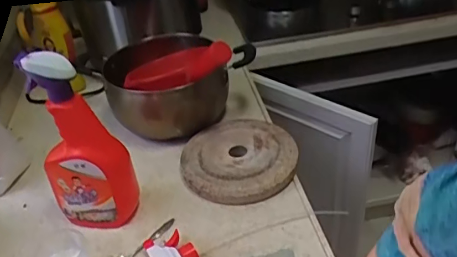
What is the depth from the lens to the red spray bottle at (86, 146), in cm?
65.5
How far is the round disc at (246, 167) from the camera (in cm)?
82.0
